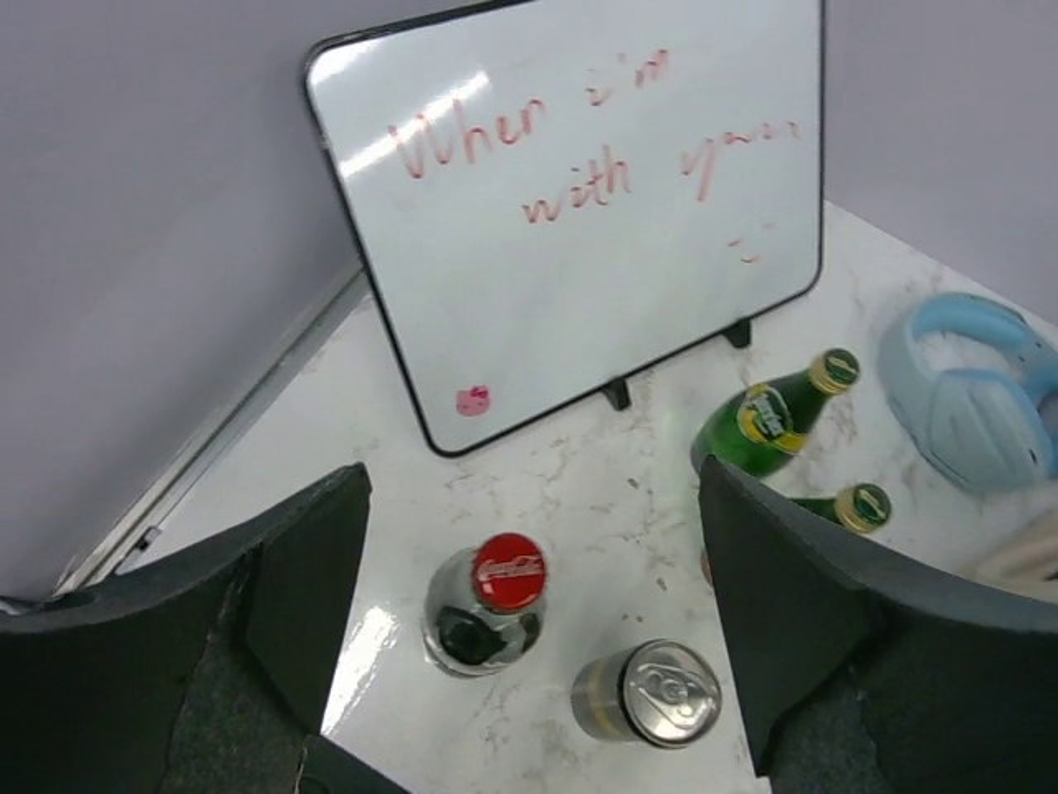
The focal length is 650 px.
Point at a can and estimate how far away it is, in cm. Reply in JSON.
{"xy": [652, 693], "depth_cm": 34.6}
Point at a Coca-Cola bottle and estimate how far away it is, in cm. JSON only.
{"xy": [498, 571], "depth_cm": 22.4}
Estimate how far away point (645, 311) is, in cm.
54.8
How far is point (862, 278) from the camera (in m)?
0.688
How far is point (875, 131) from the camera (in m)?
0.643
